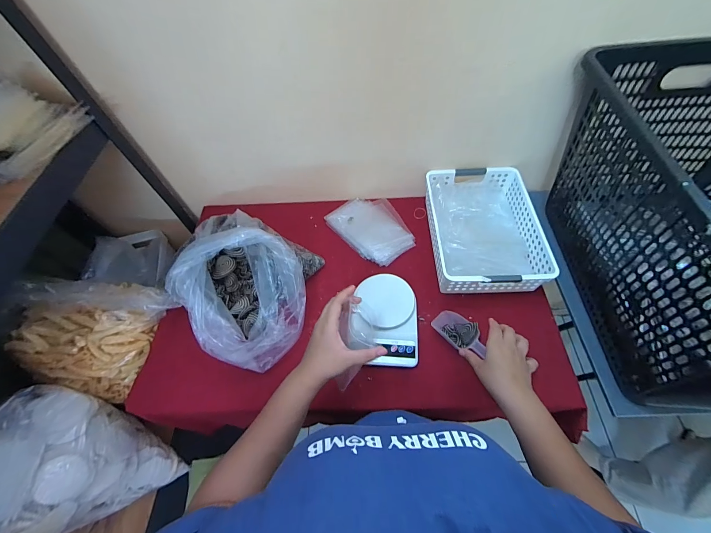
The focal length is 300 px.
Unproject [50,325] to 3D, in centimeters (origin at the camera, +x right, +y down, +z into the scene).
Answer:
(-59.1, 11.4, 58.8)

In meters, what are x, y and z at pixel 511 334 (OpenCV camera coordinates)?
(0.251, 0.110, 0.487)

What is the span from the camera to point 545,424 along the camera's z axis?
39.1cm

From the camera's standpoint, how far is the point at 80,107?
0.501 m

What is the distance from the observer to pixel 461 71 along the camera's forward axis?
614mm

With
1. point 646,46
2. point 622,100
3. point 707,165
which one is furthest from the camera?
point 707,165

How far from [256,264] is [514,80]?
639mm

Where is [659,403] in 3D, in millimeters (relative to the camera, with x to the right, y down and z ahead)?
(459, 207, 458)

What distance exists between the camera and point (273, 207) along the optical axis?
31.56 inches

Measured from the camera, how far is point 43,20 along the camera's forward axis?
1.515ft

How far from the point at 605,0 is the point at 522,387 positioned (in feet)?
2.103

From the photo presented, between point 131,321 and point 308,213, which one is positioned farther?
point 308,213

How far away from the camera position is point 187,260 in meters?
0.563

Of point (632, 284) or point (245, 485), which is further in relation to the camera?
point (632, 284)

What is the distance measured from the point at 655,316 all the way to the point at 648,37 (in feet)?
1.514

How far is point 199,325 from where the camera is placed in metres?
0.524

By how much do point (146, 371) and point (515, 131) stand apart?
91.1 cm

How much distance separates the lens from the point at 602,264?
49.7 cm

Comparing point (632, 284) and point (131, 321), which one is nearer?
point (632, 284)

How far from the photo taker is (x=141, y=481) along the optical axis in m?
0.605

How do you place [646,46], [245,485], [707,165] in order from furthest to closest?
[707,165] > [646,46] > [245,485]

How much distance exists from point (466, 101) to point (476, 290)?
0.399 meters

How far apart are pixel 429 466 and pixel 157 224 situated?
927 mm
